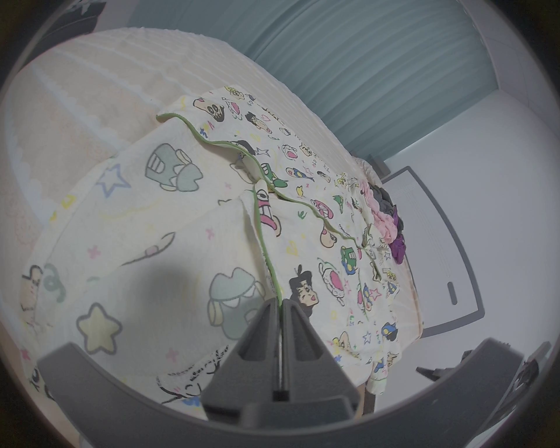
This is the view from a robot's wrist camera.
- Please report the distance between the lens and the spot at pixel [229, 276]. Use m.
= 0.094
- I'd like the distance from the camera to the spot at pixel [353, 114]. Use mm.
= 1149
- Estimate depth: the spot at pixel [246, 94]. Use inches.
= 10.6
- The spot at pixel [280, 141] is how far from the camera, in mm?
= 263
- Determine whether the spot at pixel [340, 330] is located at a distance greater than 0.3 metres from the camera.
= no
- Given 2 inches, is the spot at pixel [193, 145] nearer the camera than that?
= no
